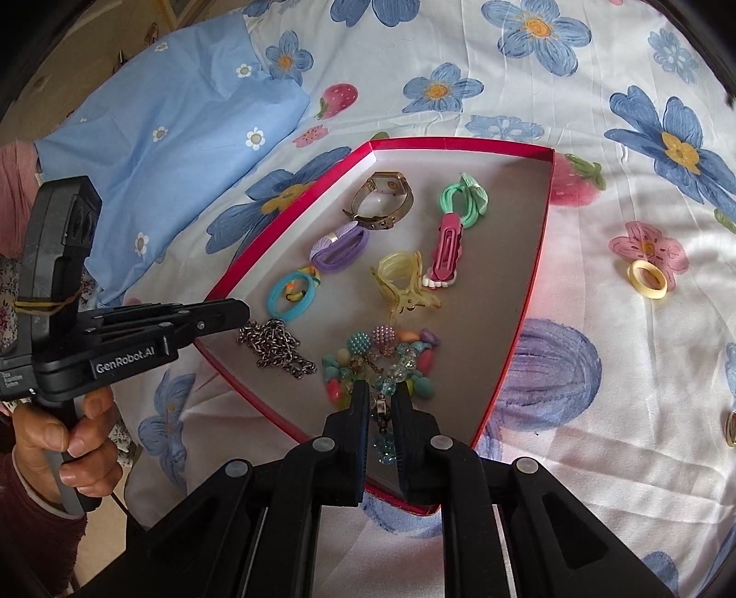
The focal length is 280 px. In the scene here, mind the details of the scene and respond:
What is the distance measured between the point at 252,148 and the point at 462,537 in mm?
650

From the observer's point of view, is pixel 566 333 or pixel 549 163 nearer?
pixel 566 333

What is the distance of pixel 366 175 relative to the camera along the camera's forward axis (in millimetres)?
290

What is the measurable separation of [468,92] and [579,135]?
0.20 meters

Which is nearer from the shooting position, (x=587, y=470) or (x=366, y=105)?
(x=587, y=470)

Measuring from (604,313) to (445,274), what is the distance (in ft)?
0.35

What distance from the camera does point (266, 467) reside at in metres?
0.07

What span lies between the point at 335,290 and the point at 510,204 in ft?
0.50

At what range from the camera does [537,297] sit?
14.8cm

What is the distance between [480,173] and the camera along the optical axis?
230mm

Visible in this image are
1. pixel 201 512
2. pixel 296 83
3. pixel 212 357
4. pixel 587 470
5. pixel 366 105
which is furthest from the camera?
pixel 296 83

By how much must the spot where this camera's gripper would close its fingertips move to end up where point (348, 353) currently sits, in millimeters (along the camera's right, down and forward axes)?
(-15, -15, 28)

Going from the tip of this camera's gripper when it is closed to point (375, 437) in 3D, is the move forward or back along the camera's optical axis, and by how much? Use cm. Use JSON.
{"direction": "back", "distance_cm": 2.0}

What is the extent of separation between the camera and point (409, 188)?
227 millimetres

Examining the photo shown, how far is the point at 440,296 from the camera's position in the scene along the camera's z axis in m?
0.16

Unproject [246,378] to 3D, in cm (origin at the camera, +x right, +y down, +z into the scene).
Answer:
(-8.6, 4.3, 17.5)

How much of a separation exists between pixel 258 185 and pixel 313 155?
0.11 metres

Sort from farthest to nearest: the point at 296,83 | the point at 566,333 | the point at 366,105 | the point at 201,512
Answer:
1. the point at 296,83
2. the point at 366,105
3. the point at 566,333
4. the point at 201,512

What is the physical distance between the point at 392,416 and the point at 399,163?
0.28 metres

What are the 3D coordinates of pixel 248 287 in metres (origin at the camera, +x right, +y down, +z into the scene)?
(-0.109, -0.024, 0.230)

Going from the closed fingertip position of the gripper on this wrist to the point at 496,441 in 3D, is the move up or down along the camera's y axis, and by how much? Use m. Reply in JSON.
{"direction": "down", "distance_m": 0.022}

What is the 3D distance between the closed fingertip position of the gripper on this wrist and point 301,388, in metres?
0.05

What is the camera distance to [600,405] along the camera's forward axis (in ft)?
0.33

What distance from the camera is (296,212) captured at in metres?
0.25

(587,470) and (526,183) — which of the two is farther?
(526,183)

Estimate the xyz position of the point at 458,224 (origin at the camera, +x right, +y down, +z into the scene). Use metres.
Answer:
(0.057, -0.061, 0.179)

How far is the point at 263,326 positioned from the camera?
0.643 ft
